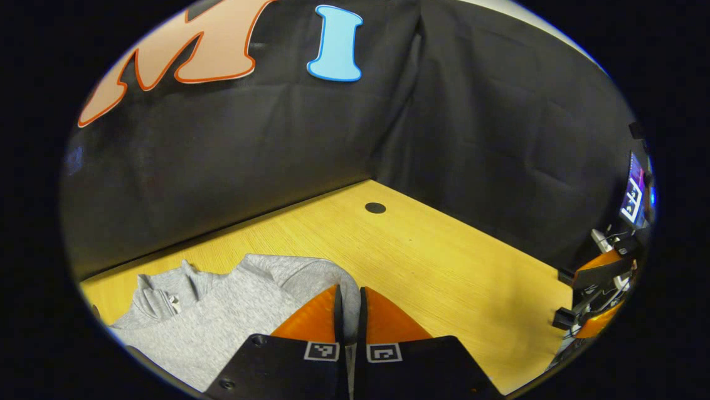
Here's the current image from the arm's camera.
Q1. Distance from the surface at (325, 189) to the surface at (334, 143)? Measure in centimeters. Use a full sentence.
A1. Taking depth into account, the surface at (334, 143) and the surface at (325, 189) are 12.7 centimeters apart.

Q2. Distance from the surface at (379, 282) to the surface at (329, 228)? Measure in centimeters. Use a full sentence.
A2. Taking depth into account, the surface at (329, 228) and the surface at (379, 282) are 15.8 centimeters apart.

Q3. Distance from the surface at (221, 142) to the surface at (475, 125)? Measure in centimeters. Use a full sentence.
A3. Taking depth into account, the surface at (475, 125) and the surface at (221, 142) are 76.5 centimeters apart.

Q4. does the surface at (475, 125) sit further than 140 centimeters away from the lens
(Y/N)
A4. N

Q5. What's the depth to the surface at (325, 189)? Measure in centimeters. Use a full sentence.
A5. The camera is separated from the surface at (325, 189) by 48.2 centimeters.

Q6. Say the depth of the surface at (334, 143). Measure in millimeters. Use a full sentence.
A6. Measured from the camera, the surface at (334, 143) is 435 millimeters away.

